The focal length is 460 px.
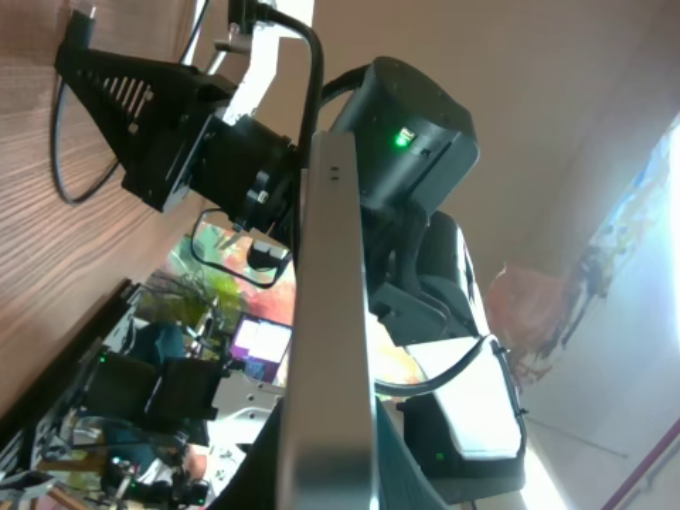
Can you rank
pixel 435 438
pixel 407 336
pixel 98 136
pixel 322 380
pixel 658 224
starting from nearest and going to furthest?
pixel 322 380 → pixel 407 336 → pixel 98 136 → pixel 435 438 → pixel 658 224

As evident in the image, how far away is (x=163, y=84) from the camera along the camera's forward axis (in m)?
0.238

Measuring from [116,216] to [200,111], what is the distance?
0.276m

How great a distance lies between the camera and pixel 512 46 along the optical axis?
0.811m

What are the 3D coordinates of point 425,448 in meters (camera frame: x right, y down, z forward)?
(0.081, 0.183, 0.436)

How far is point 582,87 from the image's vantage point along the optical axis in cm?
84.5

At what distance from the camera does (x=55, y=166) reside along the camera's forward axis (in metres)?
0.294

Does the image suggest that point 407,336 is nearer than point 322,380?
No

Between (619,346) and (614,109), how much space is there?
86.46 inches

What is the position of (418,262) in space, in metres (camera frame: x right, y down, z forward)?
(0.046, 0.005, 0.274)

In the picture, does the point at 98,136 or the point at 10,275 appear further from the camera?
the point at 98,136

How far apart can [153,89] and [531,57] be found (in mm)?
773

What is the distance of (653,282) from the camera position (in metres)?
2.475

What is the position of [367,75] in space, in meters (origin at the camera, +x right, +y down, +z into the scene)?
(0.013, -0.088, 0.225)

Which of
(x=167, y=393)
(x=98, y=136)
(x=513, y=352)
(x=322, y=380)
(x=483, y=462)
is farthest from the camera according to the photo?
(x=513, y=352)

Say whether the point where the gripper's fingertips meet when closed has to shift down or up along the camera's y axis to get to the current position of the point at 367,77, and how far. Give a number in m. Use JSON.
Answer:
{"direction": "up", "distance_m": 0.121}

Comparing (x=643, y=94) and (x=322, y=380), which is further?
(x=643, y=94)

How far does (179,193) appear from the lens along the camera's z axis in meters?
0.249

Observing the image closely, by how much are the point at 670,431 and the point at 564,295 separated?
0.838m

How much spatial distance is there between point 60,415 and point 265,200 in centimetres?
32.0

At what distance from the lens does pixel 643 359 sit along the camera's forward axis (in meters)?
2.460

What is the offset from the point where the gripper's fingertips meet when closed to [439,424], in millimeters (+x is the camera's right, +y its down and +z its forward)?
(95, 122, 330)

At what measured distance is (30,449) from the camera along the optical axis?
1.241ft

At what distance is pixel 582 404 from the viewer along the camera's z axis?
2787 millimetres

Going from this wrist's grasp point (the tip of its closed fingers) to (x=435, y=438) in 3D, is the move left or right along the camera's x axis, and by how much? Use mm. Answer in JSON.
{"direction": "right", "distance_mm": 92}

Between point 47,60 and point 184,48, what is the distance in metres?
0.231

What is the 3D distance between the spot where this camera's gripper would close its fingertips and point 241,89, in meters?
0.199
